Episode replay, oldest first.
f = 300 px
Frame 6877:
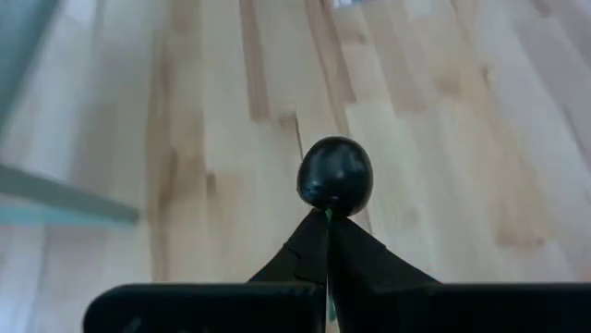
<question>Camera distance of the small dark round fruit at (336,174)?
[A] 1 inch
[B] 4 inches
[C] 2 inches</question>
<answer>[B] 4 inches</answer>
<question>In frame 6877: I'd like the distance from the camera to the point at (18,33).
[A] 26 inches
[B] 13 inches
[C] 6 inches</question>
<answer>[C] 6 inches</answer>
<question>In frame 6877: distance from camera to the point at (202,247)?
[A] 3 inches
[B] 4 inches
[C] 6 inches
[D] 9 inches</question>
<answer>[D] 9 inches</answer>
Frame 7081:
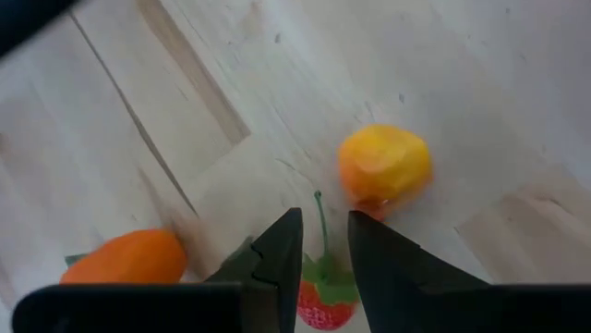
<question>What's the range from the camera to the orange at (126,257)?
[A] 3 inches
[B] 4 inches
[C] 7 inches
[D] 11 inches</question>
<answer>[B] 4 inches</answer>
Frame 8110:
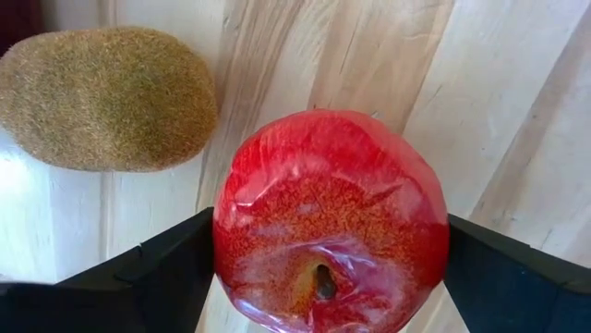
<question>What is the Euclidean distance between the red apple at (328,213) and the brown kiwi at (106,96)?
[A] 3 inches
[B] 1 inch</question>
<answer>[A] 3 inches</answer>
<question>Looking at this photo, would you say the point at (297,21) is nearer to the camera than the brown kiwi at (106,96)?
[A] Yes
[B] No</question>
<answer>[B] No</answer>
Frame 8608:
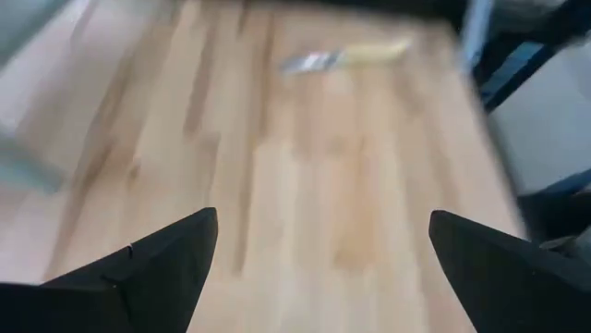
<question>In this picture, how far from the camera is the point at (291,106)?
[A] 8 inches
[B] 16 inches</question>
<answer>[B] 16 inches</answer>
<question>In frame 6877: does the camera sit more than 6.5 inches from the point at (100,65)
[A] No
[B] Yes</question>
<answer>[B] Yes</answer>
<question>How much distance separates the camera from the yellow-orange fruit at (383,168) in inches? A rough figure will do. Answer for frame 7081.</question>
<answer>4 inches</answer>
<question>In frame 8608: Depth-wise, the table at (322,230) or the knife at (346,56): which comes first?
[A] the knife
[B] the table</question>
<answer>[B] the table</answer>
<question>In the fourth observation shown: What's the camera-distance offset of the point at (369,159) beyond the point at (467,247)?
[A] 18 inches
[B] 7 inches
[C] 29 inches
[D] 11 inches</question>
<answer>[D] 11 inches</answer>
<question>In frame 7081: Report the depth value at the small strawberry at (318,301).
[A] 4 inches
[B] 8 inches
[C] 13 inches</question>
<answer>[A] 4 inches</answer>
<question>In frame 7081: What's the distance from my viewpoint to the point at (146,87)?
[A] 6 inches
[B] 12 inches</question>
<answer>[A] 6 inches</answer>
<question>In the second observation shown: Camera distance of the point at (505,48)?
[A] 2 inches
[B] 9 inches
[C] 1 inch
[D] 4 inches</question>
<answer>[D] 4 inches</answer>
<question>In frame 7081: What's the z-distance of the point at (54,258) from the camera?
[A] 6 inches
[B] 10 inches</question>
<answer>[A] 6 inches</answer>
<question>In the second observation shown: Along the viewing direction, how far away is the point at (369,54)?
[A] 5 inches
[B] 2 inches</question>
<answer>[A] 5 inches</answer>
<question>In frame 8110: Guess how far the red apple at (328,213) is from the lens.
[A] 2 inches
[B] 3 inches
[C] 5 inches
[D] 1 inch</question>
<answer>[B] 3 inches</answer>
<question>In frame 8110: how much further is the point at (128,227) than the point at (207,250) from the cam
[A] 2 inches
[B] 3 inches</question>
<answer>[B] 3 inches</answer>
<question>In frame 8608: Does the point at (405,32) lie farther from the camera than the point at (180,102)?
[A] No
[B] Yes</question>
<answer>[B] Yes</answer>
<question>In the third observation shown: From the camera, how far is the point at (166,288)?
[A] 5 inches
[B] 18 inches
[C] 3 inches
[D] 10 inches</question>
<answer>[C] 3 inches</answer>
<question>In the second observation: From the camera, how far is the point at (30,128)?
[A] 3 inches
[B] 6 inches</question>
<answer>[B] 6 inches</answer>
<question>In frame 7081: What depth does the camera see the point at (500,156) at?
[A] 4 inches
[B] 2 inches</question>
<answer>[A] 4 inches</answer>
